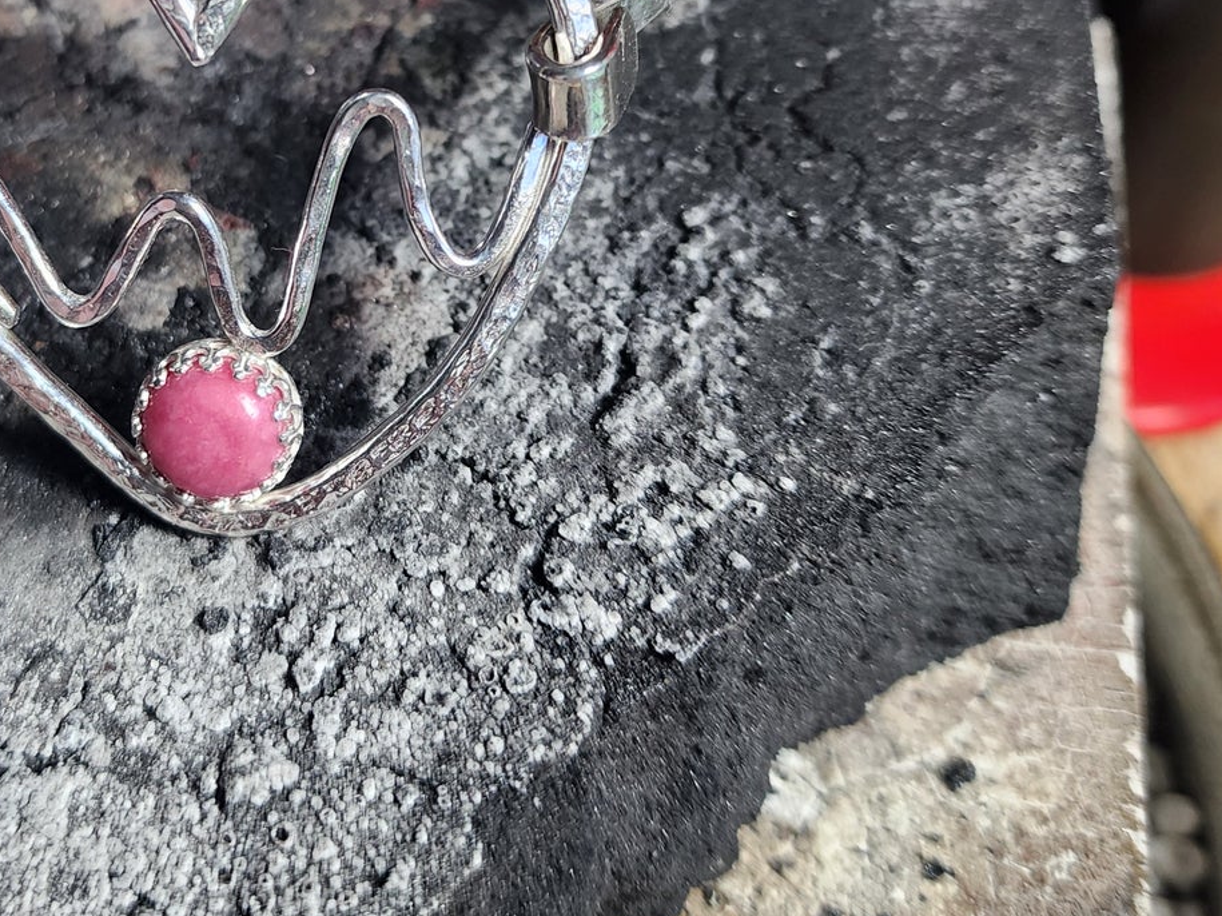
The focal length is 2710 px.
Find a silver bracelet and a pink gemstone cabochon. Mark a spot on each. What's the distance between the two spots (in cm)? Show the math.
Silver bracelet: at (231, 371), depth: about 17.8 cm
Pink gemstone cabochon: at (215, 423), depth: about 17.5 cm
Offset across the image: about 0.3 cm
Depth offset = 17.8 - 17.5 = 0.3 cm
Total distance = sqrt(offset across the image^2 + depth offset^2) = sqrt(0.3^2 + 0.3^2) = 0.4 cm
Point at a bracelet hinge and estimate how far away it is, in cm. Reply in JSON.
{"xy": [584, 83], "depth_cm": 17.7}
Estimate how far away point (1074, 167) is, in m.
0.194
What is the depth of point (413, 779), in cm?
17.3
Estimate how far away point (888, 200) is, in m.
0.194
